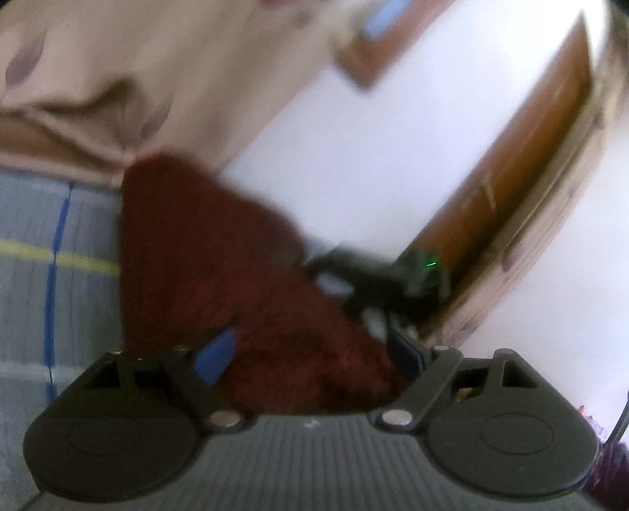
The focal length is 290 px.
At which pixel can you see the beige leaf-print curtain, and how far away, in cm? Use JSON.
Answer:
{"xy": [118, 78], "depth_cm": 23.1}

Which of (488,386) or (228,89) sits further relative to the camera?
(228,89)

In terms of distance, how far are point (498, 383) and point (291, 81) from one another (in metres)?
0.43

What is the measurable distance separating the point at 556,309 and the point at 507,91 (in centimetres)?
115.8

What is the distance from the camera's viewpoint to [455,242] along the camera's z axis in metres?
0.95

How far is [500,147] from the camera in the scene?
72.7 centimetres

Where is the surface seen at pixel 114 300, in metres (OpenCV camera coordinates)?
(-0.154, 0.032, 0.188)

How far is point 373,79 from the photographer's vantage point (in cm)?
43.6

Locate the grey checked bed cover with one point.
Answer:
(31, 315)

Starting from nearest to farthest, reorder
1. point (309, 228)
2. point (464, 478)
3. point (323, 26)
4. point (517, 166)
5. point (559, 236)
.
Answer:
1. point (464, 478)
2. point (323, 26)
3. point (309, 228)
4. point (517, 166)
5. point (559, 236)

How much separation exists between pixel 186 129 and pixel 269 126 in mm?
137

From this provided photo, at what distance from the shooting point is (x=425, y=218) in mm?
798

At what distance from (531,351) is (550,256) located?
0.52 metres

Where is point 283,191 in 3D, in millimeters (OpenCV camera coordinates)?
(-53, -127, 537)

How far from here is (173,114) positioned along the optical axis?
1.091 feet

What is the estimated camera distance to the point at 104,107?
26.7cm

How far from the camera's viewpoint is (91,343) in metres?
0.15

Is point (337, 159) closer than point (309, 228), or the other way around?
point (337, 159)

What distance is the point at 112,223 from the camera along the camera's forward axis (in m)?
0.24
